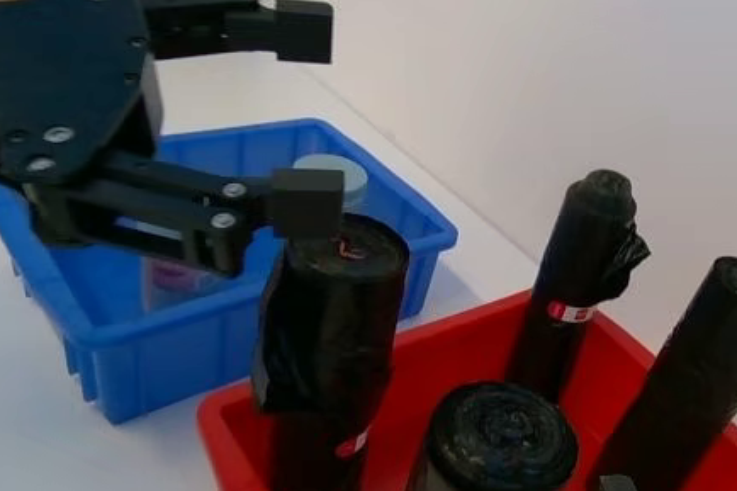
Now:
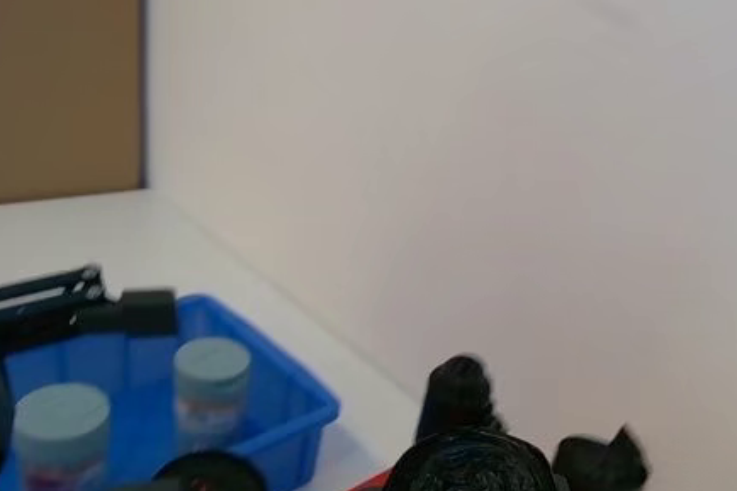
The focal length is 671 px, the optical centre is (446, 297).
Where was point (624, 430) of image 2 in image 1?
out of view
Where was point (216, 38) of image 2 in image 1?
out of view
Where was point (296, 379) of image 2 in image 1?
[412, 206]
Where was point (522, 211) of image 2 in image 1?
[675, 34]
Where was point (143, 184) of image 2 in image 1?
hidden
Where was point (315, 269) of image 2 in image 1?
[428, 112]
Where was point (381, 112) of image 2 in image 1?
out of view
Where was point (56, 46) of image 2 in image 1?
out of view
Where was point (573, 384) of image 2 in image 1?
[710, 233]
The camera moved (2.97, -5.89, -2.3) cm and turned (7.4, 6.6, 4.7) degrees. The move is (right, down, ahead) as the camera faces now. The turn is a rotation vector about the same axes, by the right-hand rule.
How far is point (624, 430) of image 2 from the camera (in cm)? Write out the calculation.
Same point in image 1: out of view, so can't triangulate
Depth: about 36.7 cm
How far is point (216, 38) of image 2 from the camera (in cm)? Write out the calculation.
Same point in image 1: out of view, so can't triangulate
Depth: about 67.8 cm
